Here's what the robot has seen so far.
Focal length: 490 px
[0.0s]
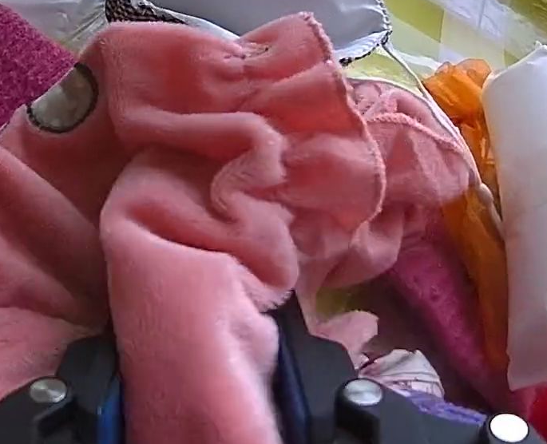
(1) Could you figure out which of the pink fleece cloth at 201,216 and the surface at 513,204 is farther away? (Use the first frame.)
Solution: the surface at 513,204
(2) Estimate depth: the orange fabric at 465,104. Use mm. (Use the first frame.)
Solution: 201 millimeters
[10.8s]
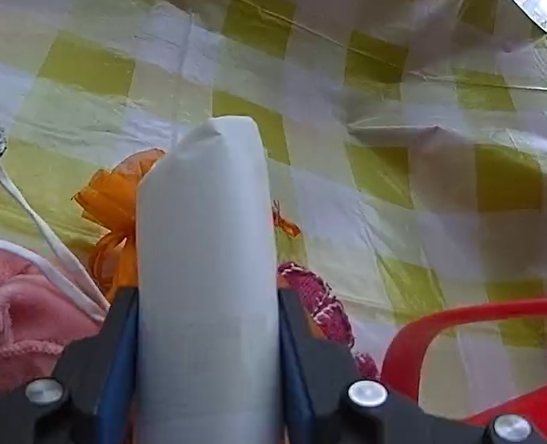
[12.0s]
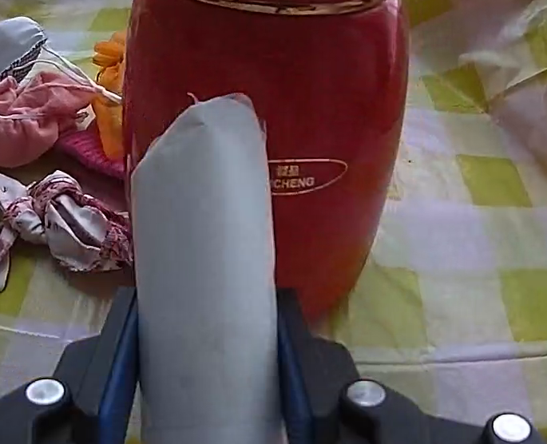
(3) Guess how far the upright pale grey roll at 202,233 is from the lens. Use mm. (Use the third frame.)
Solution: 106 millimeters
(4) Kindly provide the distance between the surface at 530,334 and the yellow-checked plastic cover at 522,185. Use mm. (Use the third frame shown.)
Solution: 136 millimeters
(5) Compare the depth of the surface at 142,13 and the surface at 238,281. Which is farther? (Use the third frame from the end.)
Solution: the surface at 142,13
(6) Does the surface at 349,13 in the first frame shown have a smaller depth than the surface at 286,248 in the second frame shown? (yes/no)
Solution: yes
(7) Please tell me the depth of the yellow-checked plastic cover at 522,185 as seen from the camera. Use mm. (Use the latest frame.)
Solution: 355 millimeters
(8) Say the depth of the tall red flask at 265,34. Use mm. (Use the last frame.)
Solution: 147 millimeters
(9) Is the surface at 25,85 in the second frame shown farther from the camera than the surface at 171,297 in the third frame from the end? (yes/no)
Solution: yes
